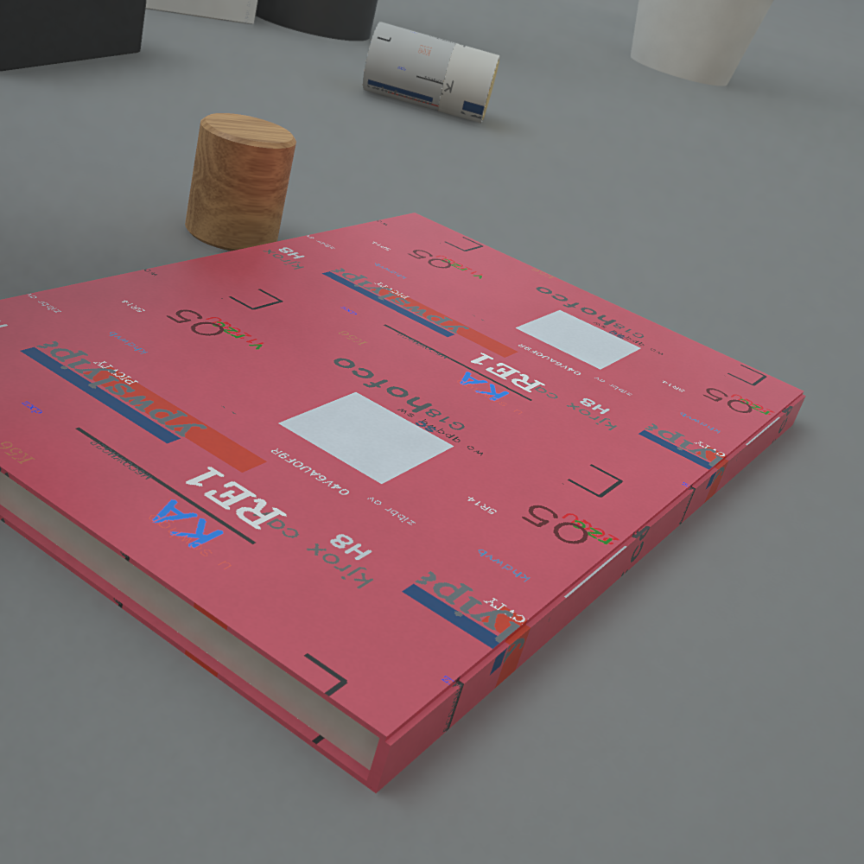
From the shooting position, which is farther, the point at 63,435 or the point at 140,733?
the point at 63,435

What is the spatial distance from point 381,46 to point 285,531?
15.76 inches

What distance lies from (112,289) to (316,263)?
0.066 meters

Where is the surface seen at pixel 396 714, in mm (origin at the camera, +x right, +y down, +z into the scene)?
(-5, 41, 167)

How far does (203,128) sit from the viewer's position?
0.327 meters

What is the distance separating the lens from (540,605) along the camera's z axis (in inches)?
7.87

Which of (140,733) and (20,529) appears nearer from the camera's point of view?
(140,733)

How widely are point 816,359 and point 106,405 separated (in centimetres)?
25.0

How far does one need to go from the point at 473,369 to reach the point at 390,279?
0.173ft

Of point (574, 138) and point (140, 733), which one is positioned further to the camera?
point (574, 138)

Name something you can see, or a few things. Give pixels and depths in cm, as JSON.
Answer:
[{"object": "battery", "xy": [429, 72], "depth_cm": 54.7}]

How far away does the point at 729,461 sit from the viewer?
0.900 feet

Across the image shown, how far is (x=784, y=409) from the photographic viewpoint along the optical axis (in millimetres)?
310

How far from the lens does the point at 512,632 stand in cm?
19.1

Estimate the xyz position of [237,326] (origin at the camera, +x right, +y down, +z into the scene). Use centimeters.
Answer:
(-4.6, -2.5, 26.9)

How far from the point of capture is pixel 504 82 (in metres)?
0.679

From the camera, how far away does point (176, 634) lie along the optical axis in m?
0.185

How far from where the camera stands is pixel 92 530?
0.187m
